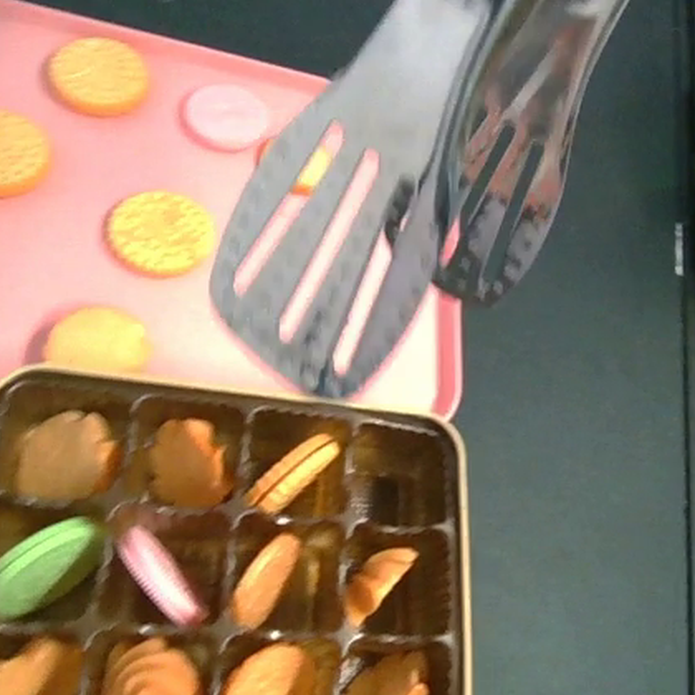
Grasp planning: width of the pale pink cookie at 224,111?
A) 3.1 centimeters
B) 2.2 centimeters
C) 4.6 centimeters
C
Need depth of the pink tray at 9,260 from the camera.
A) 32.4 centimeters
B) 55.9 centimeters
A
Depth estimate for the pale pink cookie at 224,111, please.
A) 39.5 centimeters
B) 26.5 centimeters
A
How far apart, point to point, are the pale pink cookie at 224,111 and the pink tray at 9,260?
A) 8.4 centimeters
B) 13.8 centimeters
B
